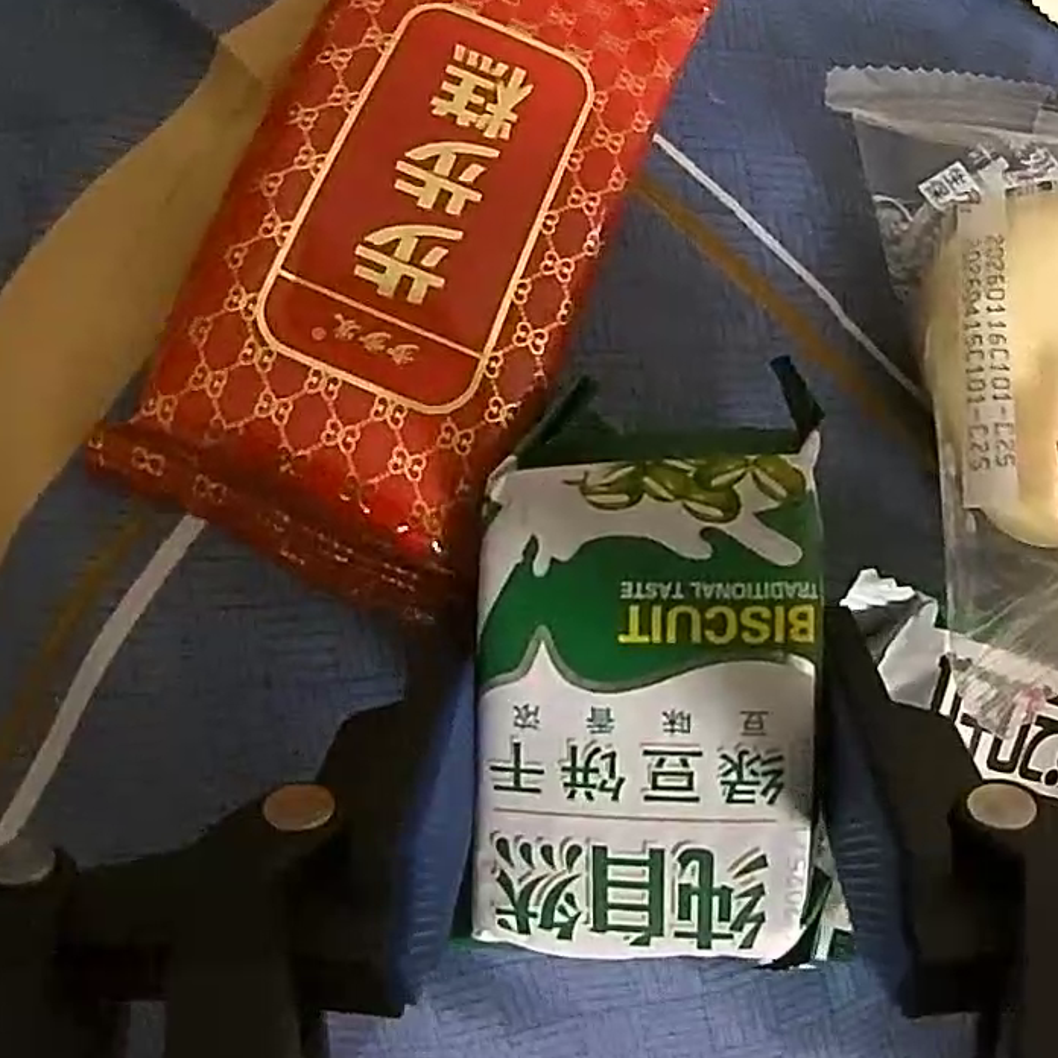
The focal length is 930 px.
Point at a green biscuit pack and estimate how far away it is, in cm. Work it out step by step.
Position in the image: (651, 719)
Endpoints: (475, 662), (818, 662)
Size in pixels = 818 − 475 = 343 px
True size ≈ 4.0 cm
Distance = focal length × true size ÷ size in pixels = 930 × 4.0 ÷ 343 = 10.8 cm
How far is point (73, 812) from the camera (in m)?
0.103
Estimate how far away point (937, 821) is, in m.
0.076
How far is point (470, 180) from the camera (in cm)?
12.9
